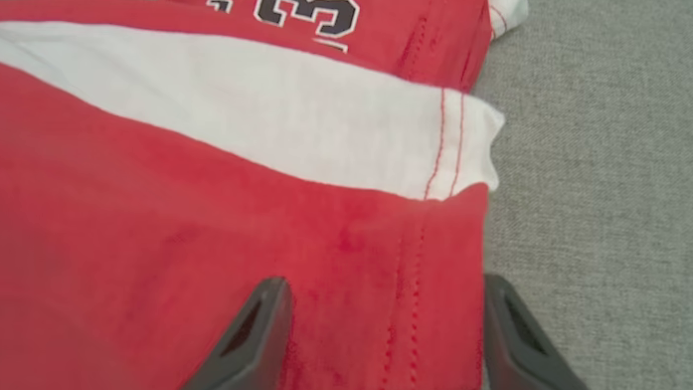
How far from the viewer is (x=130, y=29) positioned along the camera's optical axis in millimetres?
152

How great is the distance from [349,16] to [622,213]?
10.7 centimetres

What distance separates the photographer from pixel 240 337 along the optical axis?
8.8 cm

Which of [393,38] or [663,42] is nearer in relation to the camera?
[393,38]

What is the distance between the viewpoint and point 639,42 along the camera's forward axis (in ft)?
0.627

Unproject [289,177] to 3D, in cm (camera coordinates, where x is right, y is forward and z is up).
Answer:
(-1.4, 12.8, 0.4)

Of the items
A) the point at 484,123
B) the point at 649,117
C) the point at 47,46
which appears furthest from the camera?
the point at 649,117

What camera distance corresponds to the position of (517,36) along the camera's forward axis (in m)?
0.191

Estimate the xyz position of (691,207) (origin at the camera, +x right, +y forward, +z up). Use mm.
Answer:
(113, 155, -4)

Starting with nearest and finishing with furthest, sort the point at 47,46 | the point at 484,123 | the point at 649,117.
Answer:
1. the point at 484,123
2. the point at 47,46
3. the point at 649,117

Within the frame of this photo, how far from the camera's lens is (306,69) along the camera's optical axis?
141 mm

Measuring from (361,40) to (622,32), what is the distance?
111 mm

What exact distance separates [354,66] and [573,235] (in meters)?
0.084

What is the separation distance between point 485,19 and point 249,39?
8.1 cm

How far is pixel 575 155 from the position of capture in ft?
0.537

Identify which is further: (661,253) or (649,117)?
(649,117)

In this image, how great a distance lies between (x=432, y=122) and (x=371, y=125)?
0.052 feet

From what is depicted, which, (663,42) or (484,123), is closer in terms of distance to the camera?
(484,123)

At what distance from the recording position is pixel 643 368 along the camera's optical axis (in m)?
0.130

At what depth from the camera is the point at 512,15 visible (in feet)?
0.593

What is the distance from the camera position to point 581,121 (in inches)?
6.72

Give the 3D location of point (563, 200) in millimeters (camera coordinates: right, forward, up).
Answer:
(70, 155, -2)

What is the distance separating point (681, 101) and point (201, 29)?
0.167 m
